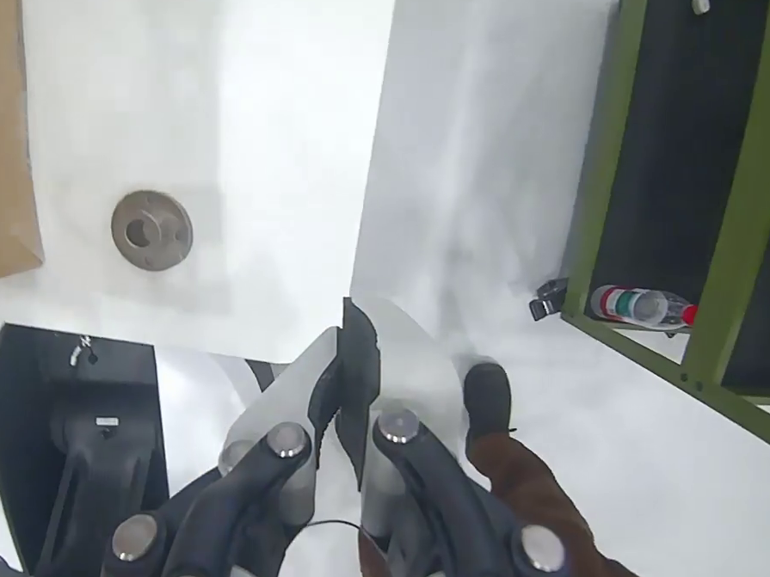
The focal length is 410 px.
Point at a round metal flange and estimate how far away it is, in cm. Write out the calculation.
Pixel: (150, 224)
Endpoints: (111, 230), (192, 230)
Apparent span = 192 - 111 = 81 px
Physical span ≈ 5.3 cm
Distance from the camera = focal length × physical span / apparent span = 410 × 5.3 / 81 = 26.8 cm
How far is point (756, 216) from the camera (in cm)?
42.1
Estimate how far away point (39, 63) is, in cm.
26.6
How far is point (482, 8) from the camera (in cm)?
75.3
